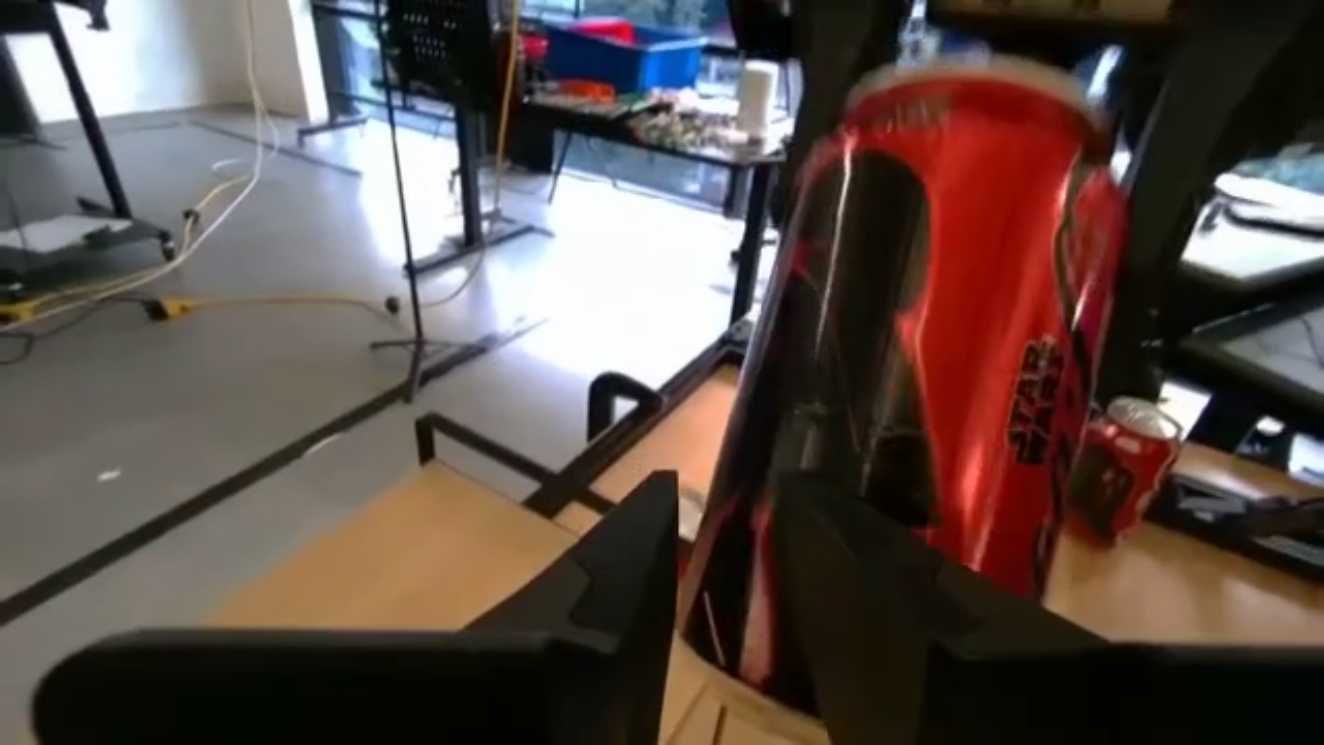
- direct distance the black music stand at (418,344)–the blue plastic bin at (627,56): 1.250 metres
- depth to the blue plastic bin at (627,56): 2.360 metres
